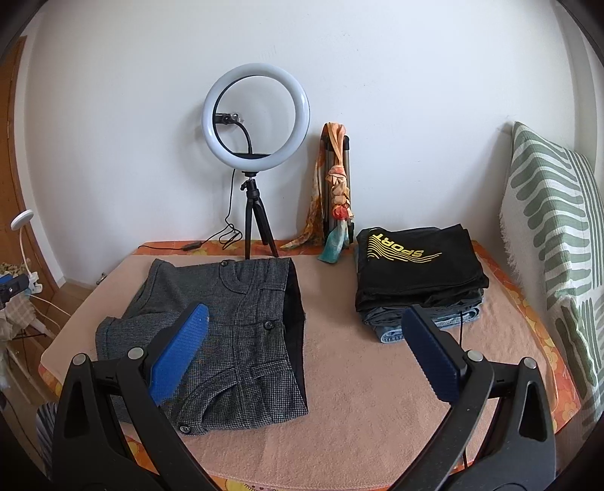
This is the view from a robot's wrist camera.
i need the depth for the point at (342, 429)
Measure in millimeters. 229 mm
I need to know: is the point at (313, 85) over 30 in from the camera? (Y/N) N
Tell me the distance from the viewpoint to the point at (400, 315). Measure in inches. 13.4 in
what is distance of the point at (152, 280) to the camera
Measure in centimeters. 48.1 cm
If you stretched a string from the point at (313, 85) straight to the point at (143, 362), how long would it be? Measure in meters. 0.585 m
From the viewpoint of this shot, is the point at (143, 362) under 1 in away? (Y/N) N
